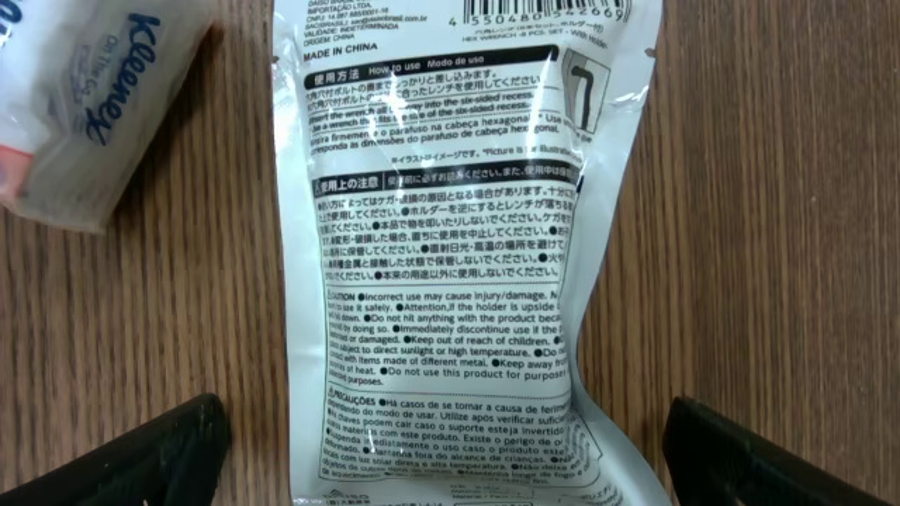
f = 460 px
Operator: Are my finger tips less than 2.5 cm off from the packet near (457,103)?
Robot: nope
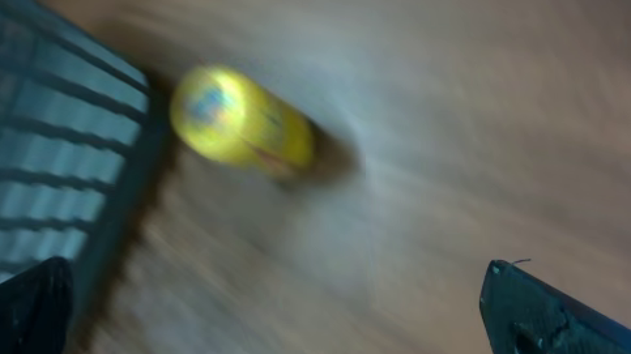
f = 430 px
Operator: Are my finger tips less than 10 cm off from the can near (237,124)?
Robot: nope
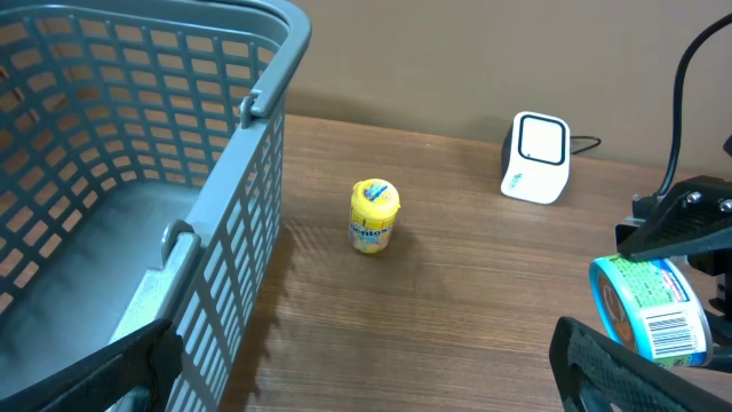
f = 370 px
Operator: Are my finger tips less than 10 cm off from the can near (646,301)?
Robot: nope
